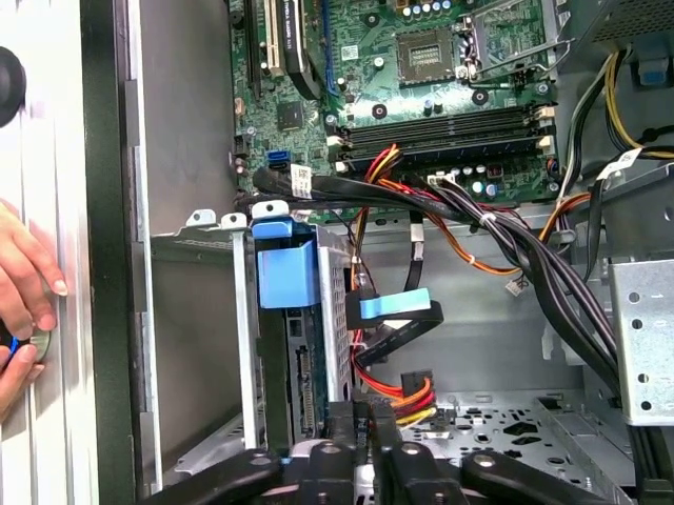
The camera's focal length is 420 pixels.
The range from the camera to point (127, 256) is 18.7 centimetres.
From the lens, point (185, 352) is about 24.9 centimetres away.
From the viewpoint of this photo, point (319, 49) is 29.9 centimetres away.
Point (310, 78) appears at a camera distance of 28.6 centimetres.
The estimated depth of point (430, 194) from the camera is 26.2 centimetres.
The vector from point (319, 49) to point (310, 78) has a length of 3.1 centimetres.
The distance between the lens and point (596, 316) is 19.8 centimetres.
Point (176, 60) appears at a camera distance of 27.0 centimetres.
